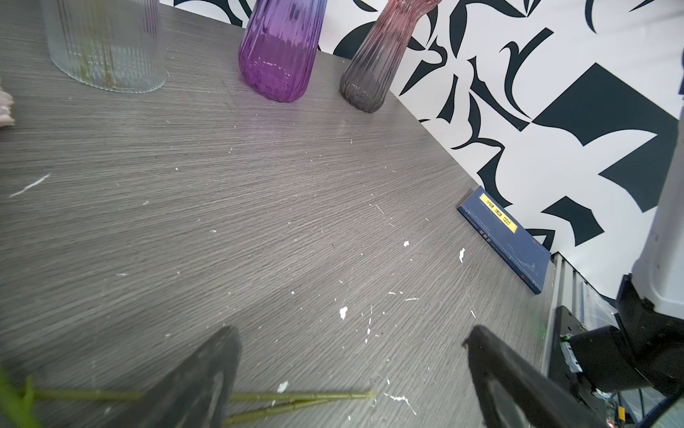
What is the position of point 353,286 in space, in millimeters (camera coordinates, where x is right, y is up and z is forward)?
(3, -77, 240)

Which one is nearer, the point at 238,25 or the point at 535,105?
the point at 238,25

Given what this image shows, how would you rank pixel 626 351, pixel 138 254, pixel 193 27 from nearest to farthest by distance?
pixel 138 254, pixel 626 351, pixel 193 27

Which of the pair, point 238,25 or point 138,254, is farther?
point 238,25

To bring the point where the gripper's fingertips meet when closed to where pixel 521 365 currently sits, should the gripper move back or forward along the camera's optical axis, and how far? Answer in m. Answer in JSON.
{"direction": "back", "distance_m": 0.023}

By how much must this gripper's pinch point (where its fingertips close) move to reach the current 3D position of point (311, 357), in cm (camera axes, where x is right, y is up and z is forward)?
(-2.9, -5.9, 8.9)

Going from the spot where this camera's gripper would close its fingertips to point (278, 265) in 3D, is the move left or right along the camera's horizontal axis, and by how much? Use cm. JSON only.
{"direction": "left", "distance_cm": 6.5}

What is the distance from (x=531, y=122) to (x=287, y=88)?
0.552 meters

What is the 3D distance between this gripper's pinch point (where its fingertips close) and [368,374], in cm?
13.1

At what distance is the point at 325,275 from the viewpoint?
233 millimetres

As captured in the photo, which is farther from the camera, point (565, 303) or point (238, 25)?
point (238, 25)

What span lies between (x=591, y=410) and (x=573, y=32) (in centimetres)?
61.5

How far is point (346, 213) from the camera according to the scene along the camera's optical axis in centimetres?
30.0

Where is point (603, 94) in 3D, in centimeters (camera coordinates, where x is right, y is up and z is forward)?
(50.3, 20.5, 47.3)

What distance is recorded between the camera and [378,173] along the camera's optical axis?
397 millimetres

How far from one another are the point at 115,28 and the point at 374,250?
32.2 cm

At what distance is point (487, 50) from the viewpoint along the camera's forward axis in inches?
23.09

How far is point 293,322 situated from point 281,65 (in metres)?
0.326

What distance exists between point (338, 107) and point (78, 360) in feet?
1.463

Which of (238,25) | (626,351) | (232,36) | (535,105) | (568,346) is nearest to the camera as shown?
(626,351)

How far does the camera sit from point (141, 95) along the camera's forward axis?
0.254m

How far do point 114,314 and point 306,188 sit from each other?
19.0 cm

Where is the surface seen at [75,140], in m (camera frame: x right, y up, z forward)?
(-0.224, 0.048, 0.194)

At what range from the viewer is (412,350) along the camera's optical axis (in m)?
0.230

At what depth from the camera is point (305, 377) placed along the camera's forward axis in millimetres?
174

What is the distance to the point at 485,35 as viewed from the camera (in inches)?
22.96

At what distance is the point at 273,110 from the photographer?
1.164 feet
